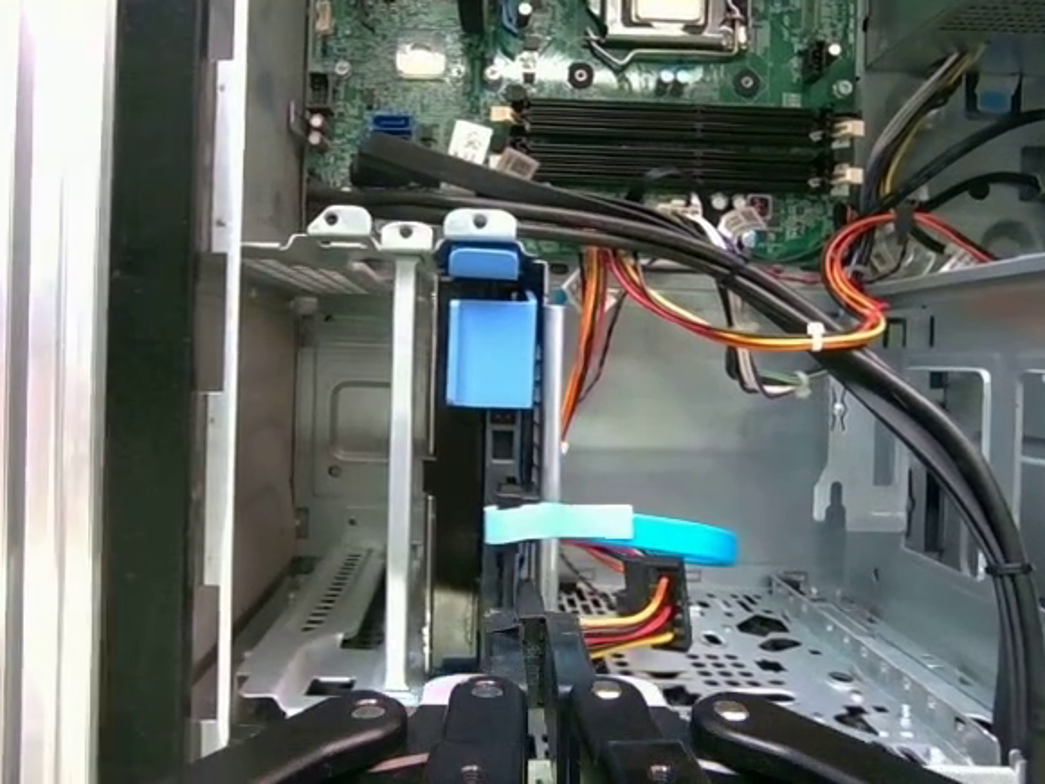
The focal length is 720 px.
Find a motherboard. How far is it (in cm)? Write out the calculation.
Location: (620, 49)
Opposite edges: (311, 73), (855, 92)
Apparent size = √((855 − 311)² + (92 − 73)²) = 544 px
Actual size ≈ 24.1 cm
Depth = focal length × actual size / apparent size = 720 × 24.1 / 544 = 31.9 cm
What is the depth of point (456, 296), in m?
0.176
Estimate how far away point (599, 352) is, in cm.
33.3
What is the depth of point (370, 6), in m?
0.312
